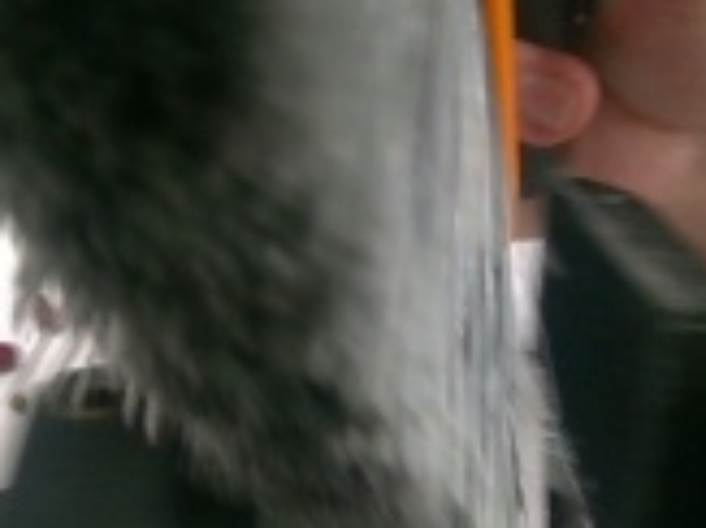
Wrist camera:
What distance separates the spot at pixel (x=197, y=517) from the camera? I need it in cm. About 7.3 centimeters.
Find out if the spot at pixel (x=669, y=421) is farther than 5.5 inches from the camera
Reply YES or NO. NO
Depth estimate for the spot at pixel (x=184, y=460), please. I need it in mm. The depth is 72 millimeters.
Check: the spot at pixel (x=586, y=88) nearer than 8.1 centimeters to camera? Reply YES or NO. NO
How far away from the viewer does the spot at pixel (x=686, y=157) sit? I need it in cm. Maybe 22.6 centimeters.
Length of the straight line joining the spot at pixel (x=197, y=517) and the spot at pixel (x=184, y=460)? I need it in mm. Around 5 millimeters, point to point.
